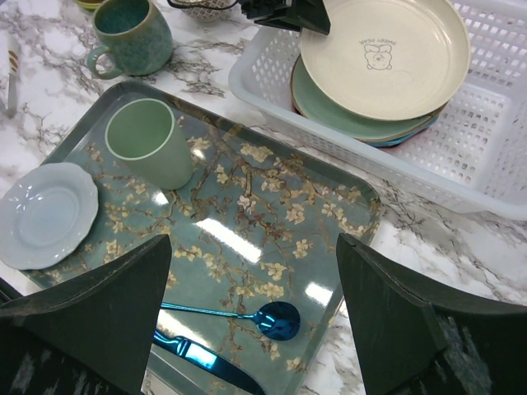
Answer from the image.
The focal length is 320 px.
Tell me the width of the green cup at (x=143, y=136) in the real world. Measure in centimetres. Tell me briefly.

Maybe 7.0 centimetres.

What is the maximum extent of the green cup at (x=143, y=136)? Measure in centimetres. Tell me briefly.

I'd say 11.5 centimetres.

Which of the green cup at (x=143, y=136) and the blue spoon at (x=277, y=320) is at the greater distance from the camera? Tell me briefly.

I'd go with the green cup.

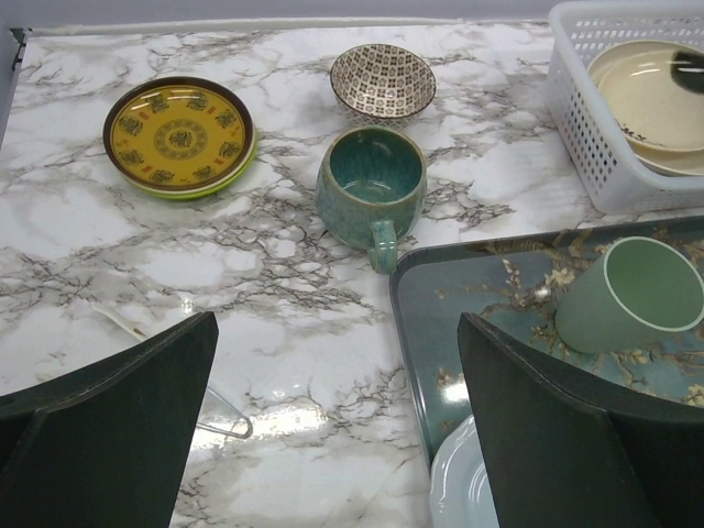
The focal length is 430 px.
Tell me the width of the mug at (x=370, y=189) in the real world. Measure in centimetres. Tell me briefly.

Maybe 10.0 centimetres.

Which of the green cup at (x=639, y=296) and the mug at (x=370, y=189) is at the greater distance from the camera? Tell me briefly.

I'd go with the mug.

